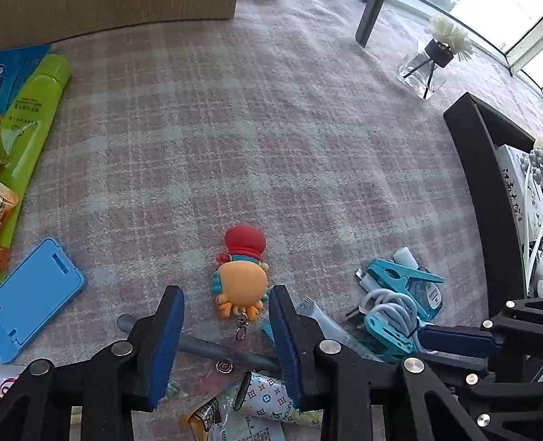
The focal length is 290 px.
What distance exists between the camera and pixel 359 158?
0.670 ft

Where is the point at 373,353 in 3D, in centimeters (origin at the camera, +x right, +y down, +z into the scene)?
(6.8, 8.3, 15.9)

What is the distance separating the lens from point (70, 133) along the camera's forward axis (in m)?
0.14

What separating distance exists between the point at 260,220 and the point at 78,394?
130mm

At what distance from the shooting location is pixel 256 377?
12.6 centimetres

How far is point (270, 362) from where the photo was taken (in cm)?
13.9

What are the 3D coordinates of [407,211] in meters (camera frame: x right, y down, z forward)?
(0.108, -0.007, 0.207)

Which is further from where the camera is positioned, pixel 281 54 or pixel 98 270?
pixel 281 54

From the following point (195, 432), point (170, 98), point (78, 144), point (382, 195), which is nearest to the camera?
point (195, 432)

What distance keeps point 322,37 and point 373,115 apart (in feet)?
0.34

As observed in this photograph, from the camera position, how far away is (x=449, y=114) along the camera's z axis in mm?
265

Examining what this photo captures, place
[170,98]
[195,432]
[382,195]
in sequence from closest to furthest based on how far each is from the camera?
[195,432] < [170,98] < [382,195]

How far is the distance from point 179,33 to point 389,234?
230 mm

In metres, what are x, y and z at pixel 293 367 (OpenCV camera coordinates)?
(0.008, 0.043, 0.077)

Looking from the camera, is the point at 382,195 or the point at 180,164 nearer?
the point at 180,164

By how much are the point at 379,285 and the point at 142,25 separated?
27.6cm

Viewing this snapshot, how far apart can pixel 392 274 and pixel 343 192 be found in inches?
2.52

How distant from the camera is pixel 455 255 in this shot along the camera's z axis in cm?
21.5

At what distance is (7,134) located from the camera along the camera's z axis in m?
0.12

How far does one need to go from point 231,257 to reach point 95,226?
0.08m

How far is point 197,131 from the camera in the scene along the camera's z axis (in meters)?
0.17

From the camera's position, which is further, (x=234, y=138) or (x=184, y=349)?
(x=234, y=138)

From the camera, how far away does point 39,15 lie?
0.411 ft
